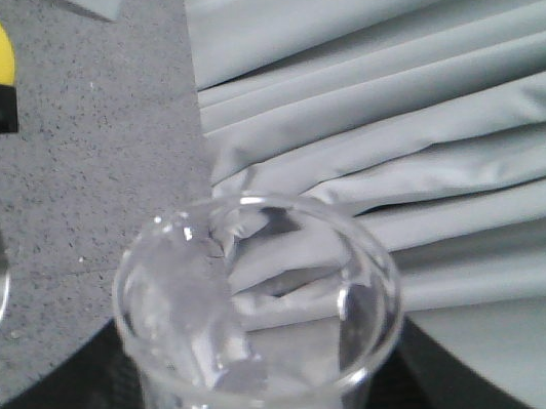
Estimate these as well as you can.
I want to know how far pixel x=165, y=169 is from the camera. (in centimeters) 50.3
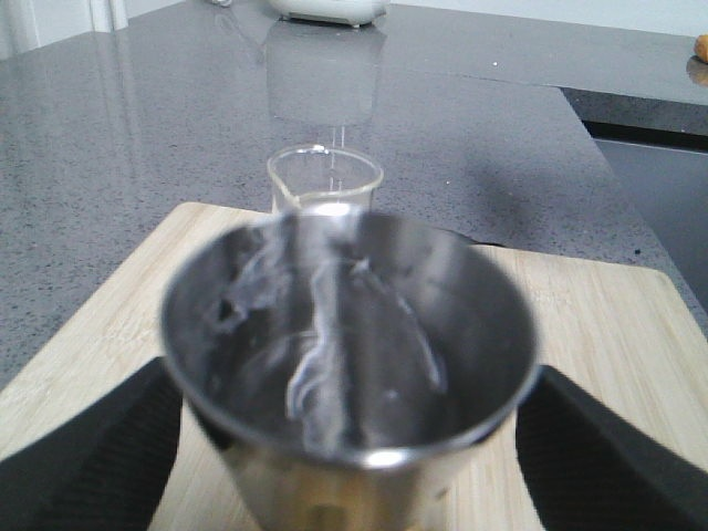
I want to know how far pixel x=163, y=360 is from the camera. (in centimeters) 10.6
